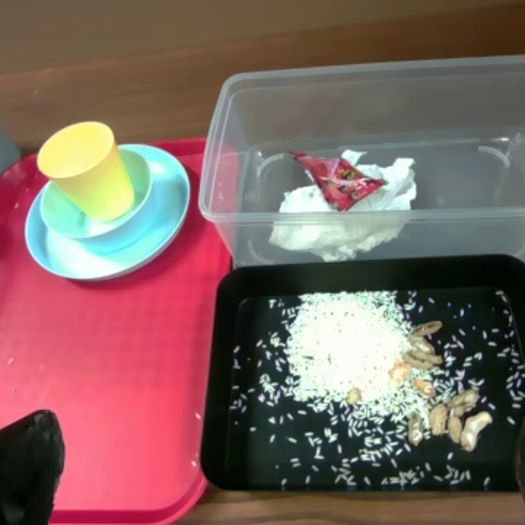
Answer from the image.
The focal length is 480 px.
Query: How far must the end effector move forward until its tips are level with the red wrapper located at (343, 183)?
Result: Estimated 37.1 cm.
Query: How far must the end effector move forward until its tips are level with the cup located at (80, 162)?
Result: Estimated 38.2 cm.
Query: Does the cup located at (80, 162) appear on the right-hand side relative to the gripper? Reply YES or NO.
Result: NO
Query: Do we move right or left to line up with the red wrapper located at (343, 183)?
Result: Looks like right.
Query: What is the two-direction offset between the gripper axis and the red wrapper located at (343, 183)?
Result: The gripper should go 5.0 cm right and 4.9 cm down.
